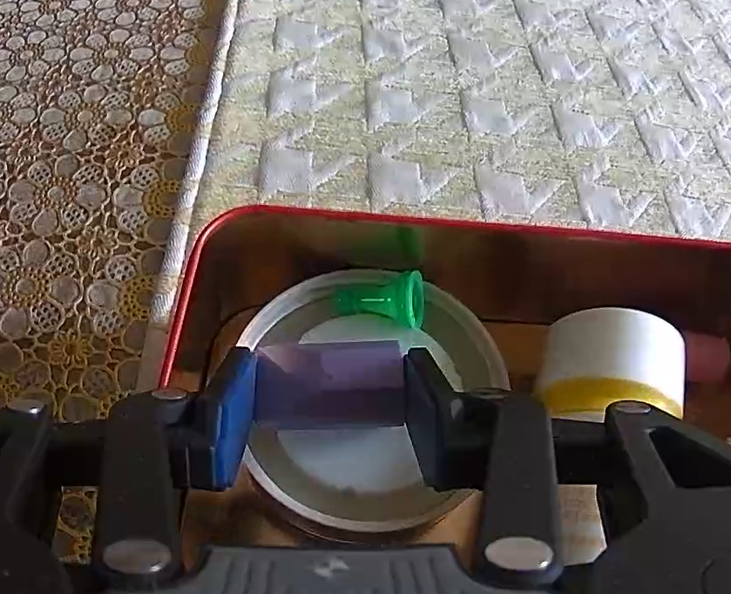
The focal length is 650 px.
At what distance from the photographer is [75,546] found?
175 millimetres

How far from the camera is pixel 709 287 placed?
18.4cm

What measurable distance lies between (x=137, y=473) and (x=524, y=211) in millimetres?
205

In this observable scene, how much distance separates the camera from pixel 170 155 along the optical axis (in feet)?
0.850

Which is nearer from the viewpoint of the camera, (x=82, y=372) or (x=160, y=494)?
(x=160, y=494)

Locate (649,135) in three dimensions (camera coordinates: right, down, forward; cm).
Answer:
(13.5, -7.2, 28.1)

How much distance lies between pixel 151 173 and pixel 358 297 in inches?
4.77

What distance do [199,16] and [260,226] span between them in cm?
20.1

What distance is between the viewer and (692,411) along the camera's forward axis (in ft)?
0.655

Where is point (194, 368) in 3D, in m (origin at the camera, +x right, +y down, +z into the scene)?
(-0.044, 0.019, 0.165)

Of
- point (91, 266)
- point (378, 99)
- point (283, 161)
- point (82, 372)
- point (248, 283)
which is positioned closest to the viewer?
point (248, 283)

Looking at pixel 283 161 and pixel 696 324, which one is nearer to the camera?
pixel 696 324

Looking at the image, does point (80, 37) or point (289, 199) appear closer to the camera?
point (289, 199)

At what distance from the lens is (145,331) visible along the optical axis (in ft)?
0.707

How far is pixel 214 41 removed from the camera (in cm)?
29.9

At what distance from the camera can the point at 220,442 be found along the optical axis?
0.330ft

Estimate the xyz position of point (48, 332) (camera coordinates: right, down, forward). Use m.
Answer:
(-0.111, 0.015, 0.212)

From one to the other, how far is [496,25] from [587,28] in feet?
0.183

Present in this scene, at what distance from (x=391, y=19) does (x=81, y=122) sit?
0.531ft

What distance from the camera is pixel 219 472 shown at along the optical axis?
98 mm

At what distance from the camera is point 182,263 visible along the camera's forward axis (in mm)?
226

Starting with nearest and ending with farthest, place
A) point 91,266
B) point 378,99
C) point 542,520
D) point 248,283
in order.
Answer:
point 542,520 < point 248,283 < point 91,266 < point 378,99
